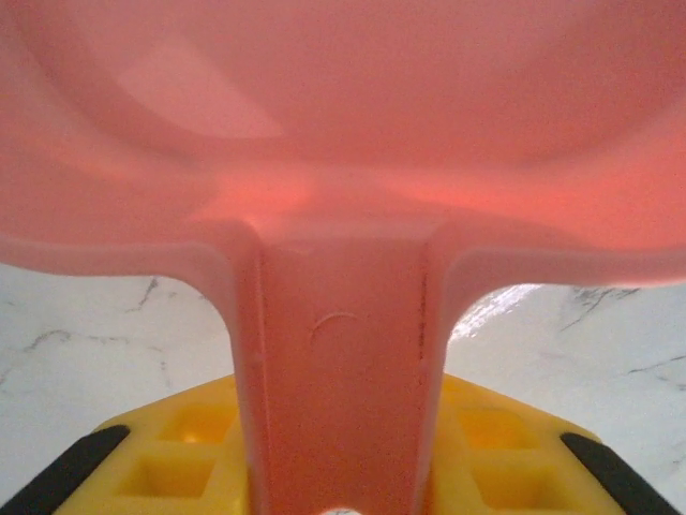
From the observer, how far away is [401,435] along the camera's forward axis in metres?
0.066

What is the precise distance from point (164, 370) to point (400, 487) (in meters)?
0.097

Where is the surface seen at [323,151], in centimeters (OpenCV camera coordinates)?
(-0.4, -2.4, 9.7)

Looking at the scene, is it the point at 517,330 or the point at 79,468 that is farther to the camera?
the point at 517,330

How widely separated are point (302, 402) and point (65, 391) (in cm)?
11.9

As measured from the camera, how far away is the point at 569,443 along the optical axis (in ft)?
0.207

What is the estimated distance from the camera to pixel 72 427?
0.489 ft

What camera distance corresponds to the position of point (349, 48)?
9.1cm

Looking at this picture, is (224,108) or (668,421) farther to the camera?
(668,421)

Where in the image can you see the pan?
(343,161)

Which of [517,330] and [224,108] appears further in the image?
[517,330]

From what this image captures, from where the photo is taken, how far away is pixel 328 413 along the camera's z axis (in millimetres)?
67

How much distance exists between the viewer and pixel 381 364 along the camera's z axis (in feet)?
0.210

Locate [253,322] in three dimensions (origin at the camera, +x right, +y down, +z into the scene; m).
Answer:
(-0.013, 0.010, 0.060)

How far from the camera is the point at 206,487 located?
55 mm

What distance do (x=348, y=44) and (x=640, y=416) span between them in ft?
0.478

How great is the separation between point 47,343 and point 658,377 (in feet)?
0.641

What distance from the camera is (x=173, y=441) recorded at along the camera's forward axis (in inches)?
2.46
